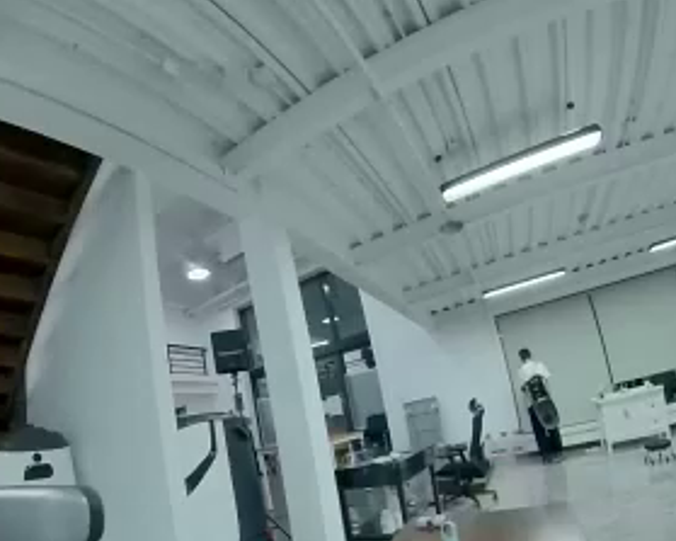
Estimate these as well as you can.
How far is the spot at pixel (144, 355) from me, looking through this camera?
Answer:
1.41m
Depth-wise, which is further back, the spot at pixel (313, 173) or the spot at pixel (73, 333)?
Answer:
the spot at pixel (313, 173)
How far from the camera would you say the spot at pixel (27, 338) is?
Answer:
1.78m
Report the point-to-point distance between the spot at pixel (313, 173) and the spot at pixel (73, 333).
Answer:
1.93m
How far does the spot at pixel (8, 328) lie from the point of view of this shot?
Answer:
1.68m
Camera-to-spot at pixel (289, 304) range?
Answer:
2.19m
Estimate the camera's range to the spot at pixel (119, 61).
Answer:
1.49m
